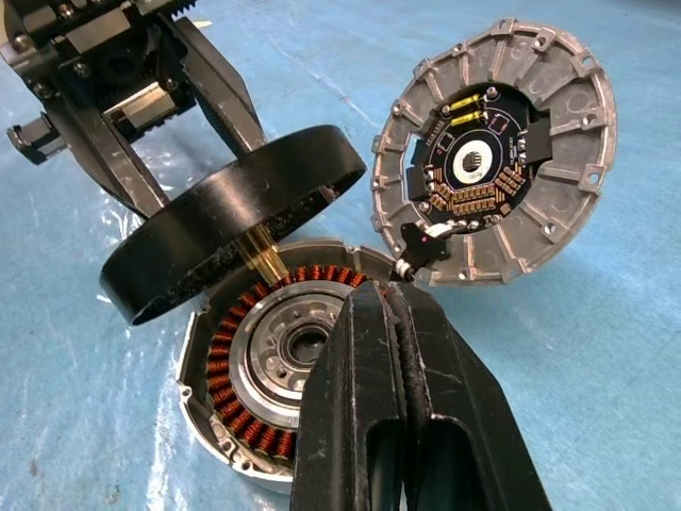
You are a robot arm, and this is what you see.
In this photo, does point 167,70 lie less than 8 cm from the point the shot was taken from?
No.
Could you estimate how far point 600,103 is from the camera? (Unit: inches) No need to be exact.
It's 5 in away.
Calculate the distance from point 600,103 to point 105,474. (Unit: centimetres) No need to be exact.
Estimated: 22 cm.
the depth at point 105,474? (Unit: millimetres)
Depth: 165 mm.
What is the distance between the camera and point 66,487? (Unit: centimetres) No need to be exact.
Roughly 16 cm from the viewpoint.
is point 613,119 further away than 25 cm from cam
No.
